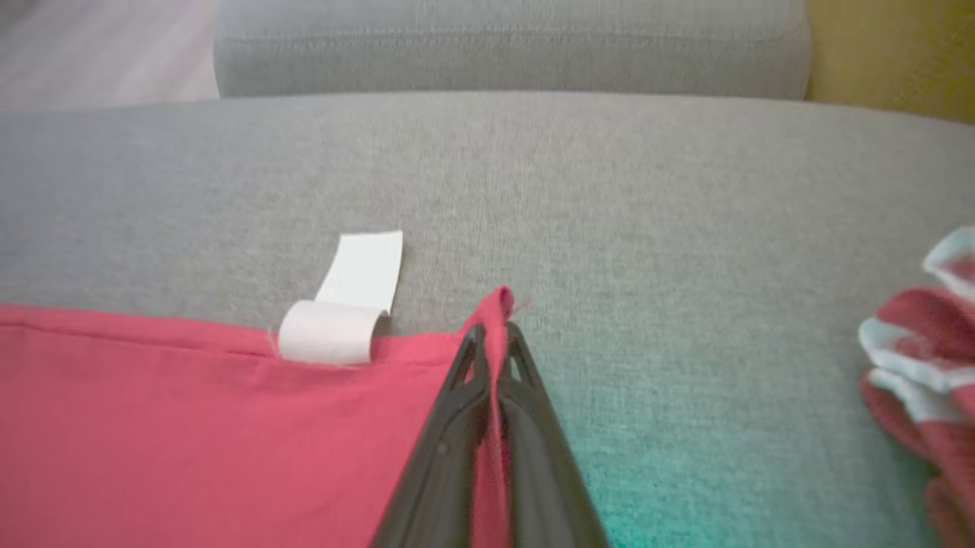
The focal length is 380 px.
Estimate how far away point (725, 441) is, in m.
0.104
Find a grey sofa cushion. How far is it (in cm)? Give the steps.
Pixel: (295, 46)
Edges: (215, 49), (810, 49)
Size in pixels = 810 - 215 = 595 px
Real size ≈ 51.1 cm
Distance from the camera = focal length * real size / size in pixels = 380 * 51.1 / 595 = 32.6 cm
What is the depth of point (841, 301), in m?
0.126
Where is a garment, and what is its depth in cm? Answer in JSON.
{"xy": [187, 442], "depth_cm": 10.4}
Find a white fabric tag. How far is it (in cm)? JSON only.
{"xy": [330, 322], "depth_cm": 11.4}
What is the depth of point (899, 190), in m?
0.158
